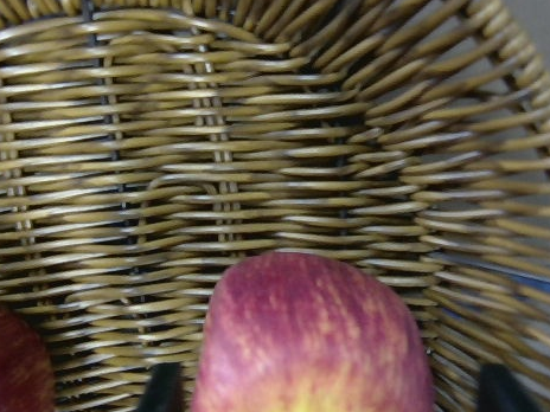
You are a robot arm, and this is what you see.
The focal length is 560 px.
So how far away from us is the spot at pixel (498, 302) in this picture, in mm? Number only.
171
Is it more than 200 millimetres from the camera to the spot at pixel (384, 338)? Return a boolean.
false
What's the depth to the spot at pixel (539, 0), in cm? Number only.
16.4
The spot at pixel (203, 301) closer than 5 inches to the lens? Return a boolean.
false
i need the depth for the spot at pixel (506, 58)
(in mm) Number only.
132
